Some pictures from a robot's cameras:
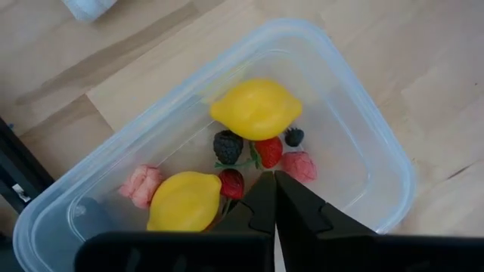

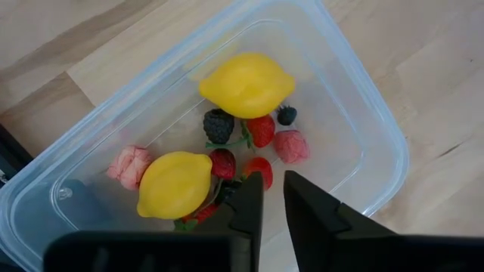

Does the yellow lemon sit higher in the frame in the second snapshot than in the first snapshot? No
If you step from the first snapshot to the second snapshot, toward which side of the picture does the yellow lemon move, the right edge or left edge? Left edge
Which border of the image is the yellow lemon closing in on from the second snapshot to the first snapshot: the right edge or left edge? Right edge
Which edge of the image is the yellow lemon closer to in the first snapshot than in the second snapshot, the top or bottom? Top
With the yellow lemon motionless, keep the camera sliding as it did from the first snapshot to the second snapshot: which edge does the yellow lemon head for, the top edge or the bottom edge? The bottom edge
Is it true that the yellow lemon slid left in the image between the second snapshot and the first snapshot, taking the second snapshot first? No
